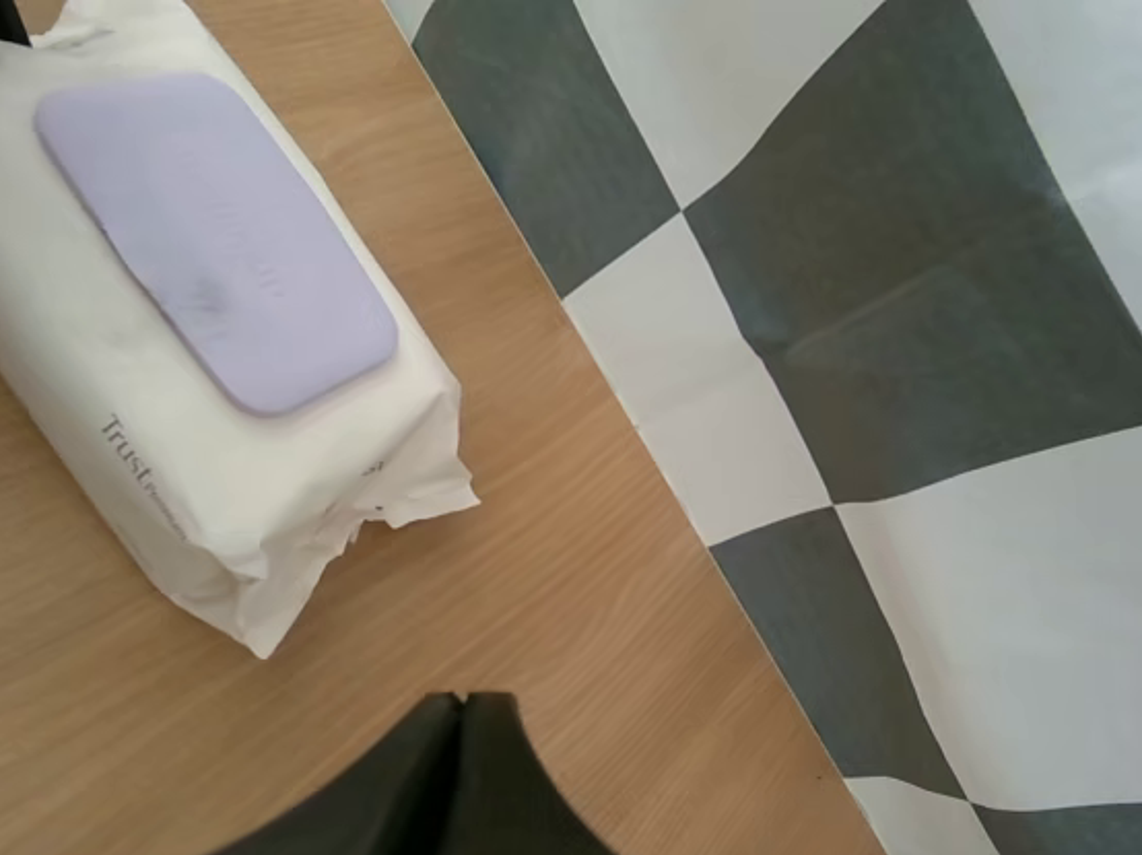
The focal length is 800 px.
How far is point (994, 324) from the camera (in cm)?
26.5
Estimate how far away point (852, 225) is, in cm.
29.2
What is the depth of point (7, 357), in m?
0.23
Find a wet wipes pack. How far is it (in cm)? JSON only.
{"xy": [118, 217], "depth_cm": 22.3}
